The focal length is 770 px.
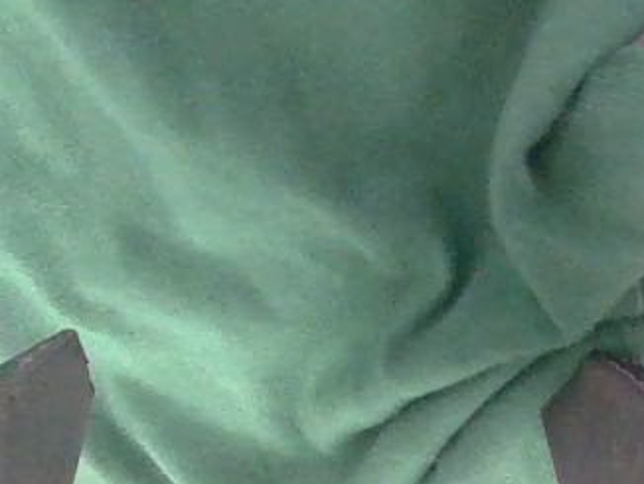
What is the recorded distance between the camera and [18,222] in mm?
159

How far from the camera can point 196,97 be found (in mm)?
129

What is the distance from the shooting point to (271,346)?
15.7 centimetres

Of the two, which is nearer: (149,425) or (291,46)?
(291,46)

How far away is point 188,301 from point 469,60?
7.5cm

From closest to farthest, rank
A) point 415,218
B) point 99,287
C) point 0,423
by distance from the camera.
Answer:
point 0,423 < point 415,218 < point 99,287

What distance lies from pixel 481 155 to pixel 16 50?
8.4 cm

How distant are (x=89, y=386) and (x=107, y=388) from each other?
0.033 meters

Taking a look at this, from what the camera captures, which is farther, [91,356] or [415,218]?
[91,356]

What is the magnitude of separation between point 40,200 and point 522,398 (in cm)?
10.2

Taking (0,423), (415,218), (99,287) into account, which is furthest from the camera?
(99,287)

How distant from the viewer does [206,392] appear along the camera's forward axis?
17.2 centimetres

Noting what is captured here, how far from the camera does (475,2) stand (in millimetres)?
110

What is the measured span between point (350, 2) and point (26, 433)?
81 mm

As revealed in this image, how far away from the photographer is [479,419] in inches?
5.74

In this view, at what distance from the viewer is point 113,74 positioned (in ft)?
0.425

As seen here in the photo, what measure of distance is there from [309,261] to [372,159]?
0.025m

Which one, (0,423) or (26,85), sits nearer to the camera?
(0,423)

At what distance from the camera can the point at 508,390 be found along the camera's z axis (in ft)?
0.462

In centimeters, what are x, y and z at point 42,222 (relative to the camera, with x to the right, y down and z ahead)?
(-5.8, -0.4, 15.8)

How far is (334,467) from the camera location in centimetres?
16.7

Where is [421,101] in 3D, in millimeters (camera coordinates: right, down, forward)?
(16, -22, 121)

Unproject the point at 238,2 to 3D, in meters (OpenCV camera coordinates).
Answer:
(-0.013, -0.037, 0.120)
